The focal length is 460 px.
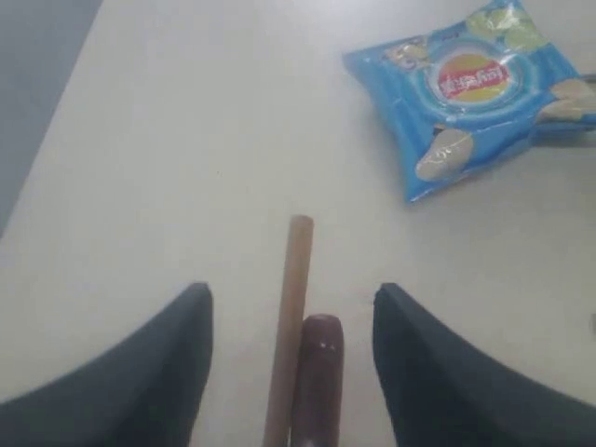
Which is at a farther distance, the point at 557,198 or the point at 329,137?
the point at 329,137

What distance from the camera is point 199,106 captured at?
0.36 m

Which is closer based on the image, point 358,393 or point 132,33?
point 358,393

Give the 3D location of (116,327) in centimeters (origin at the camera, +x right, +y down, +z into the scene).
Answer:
(-10.8, 7.4, 27.7)

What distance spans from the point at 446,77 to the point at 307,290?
0.489 feet

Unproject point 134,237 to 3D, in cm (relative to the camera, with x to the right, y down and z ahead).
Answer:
(-10.9, 2.3, 30.9)

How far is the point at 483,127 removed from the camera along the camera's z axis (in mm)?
252

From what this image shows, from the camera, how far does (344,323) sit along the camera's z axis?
24.4 centimetres

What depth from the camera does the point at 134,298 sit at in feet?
0.93

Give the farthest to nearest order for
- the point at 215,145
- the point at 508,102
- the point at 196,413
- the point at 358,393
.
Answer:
the point at 215,145, the point at 508,102, the point at 358,393, the point at 196,413

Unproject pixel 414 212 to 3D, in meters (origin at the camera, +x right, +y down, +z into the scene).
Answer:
(0.069, 0.006, 0.268)

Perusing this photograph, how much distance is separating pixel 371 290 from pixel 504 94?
133 millimetres

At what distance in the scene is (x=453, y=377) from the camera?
73 millimetres

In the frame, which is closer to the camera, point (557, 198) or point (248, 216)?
point (557, 198)

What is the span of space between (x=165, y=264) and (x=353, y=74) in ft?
0.59

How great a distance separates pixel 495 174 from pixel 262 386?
0.18 meters

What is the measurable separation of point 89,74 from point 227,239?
238 millimetres

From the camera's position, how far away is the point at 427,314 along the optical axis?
0.319 ft

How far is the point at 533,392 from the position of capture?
0.226 feet

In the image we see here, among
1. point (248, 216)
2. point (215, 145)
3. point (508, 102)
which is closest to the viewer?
point (508, 102)

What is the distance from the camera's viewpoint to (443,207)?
10.47 inches

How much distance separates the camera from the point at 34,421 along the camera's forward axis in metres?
0.06

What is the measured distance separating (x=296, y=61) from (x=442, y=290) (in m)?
0.21
